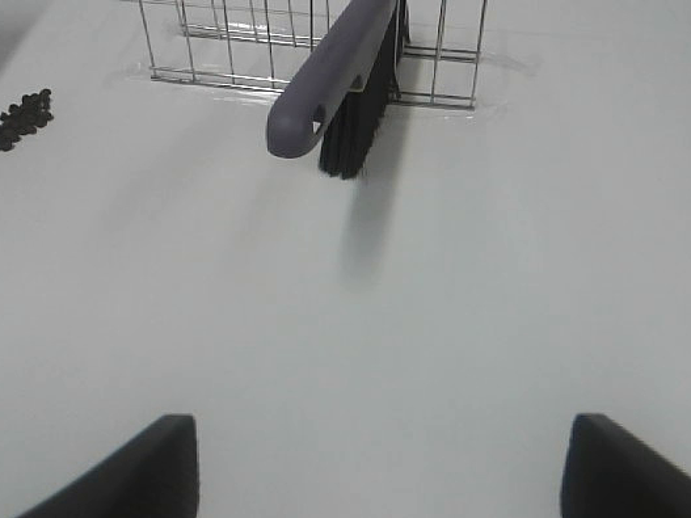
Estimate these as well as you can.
(1) how far left right up down to get on the brush handle
(in centimetres) Number only. Use signs: + is right and down.
Solution: -2.1, -5.7
(2) How far does the hand have to reach forward to get level with the brush handle? (in centimetres) Number only.
Solution: 31.5
